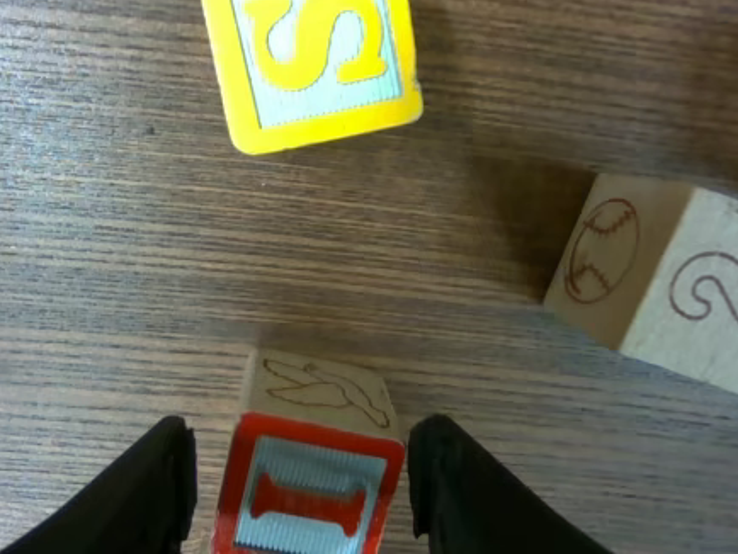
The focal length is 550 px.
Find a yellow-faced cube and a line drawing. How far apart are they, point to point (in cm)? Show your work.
Yellow-faced cube: at (306, 12), depth ≈ 8.3 cm
Line drawing: at (711, 265), depth ≈ 9.1 cm
Gap in the image plane ≈ 7.8 cm
Depth gap = 9.1 - 8.3 = 0.8 cm
Distance = sqrt(gap in the image plane^2 + depth gap^2) = sqrt(7.8^2 + 0.8^2) = 7.8 cm
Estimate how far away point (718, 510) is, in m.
0.132
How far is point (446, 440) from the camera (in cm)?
8.2
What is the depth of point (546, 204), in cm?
11.9
